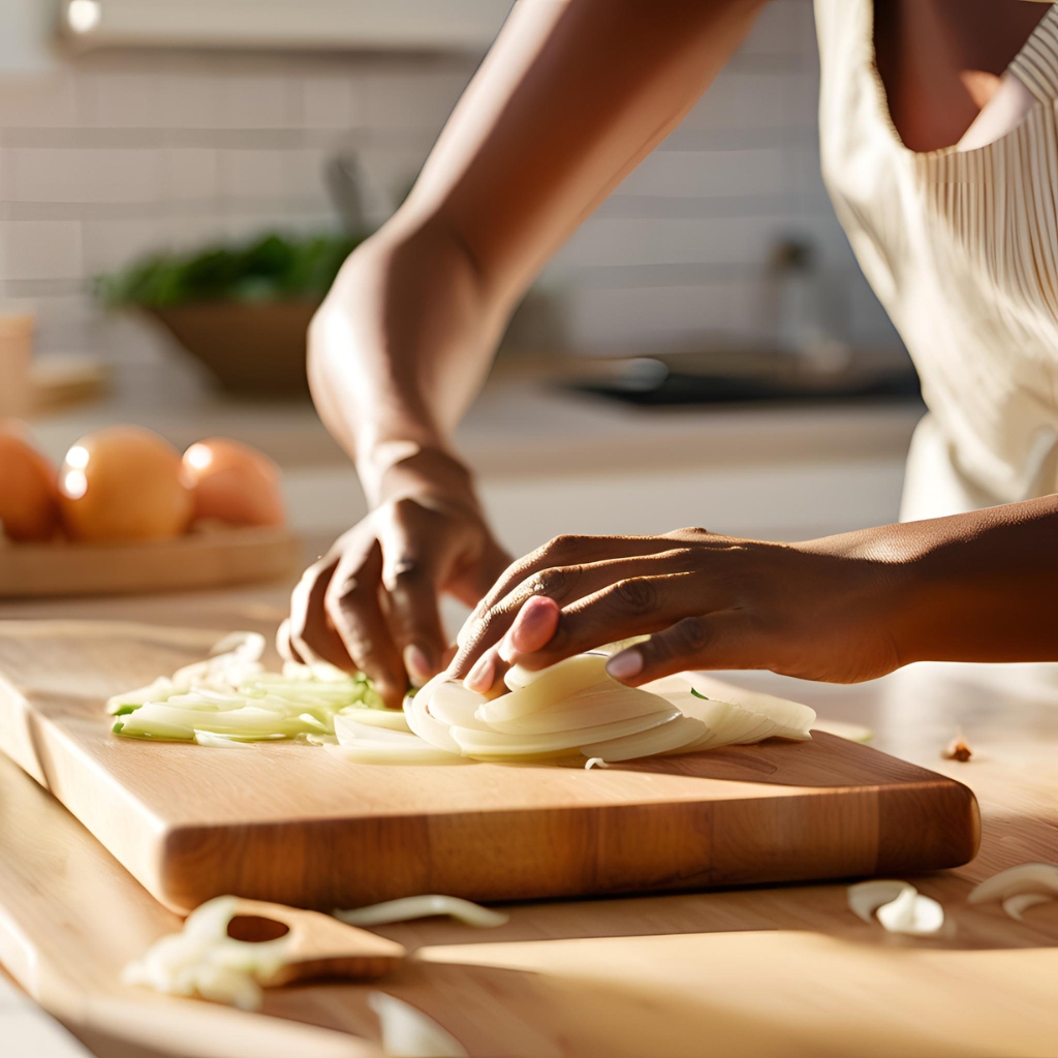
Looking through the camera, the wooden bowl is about 11 feet away.
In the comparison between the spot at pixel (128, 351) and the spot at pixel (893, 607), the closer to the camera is the spot at pixel (893, 607).
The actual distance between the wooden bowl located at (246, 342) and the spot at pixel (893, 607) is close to 7 feet.
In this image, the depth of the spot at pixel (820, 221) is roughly 13 feet.
